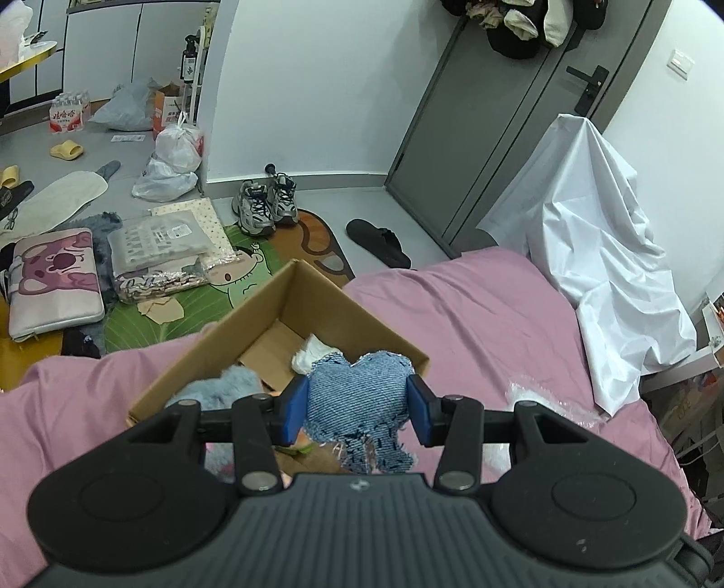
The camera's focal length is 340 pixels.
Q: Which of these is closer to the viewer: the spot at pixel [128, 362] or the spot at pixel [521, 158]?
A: The spot at pixel [128, 362]
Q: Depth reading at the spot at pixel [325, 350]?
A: Roughly 32.6 cm
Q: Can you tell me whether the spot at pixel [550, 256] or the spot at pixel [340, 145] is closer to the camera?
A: The spot at pixel [550, 256]
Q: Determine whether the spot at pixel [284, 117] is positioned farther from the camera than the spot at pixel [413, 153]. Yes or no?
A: No
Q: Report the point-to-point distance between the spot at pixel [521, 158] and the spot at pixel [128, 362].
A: Roughly 130.1 cm
